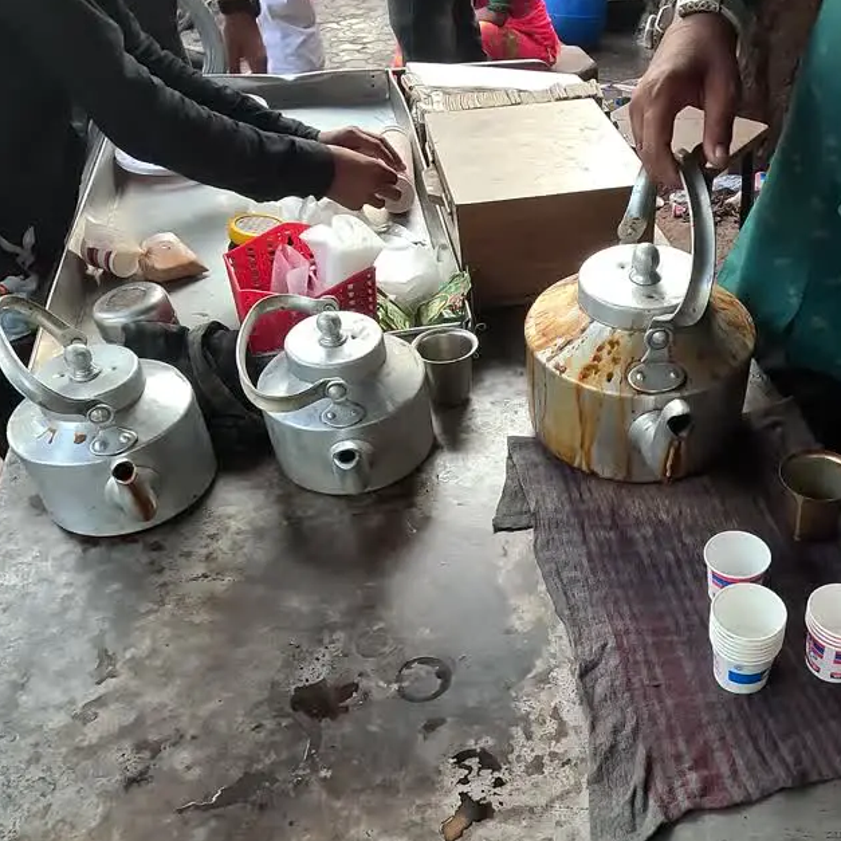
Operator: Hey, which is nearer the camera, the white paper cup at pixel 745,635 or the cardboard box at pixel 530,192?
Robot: The white paper cup is in front.
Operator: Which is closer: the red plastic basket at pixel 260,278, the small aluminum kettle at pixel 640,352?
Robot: The small aluminum kettle is in front.
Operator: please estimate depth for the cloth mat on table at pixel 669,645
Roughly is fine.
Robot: That's 35 inches.
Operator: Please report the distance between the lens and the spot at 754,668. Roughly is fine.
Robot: The camera is 33 inches from the spot at 754,668.
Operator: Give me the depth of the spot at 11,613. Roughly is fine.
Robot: 37 inches.
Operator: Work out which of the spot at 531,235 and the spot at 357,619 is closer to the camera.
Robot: The spot at 357,619 is closer to the camera.
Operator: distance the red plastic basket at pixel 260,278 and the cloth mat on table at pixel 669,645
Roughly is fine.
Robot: It comes to 25 inches.
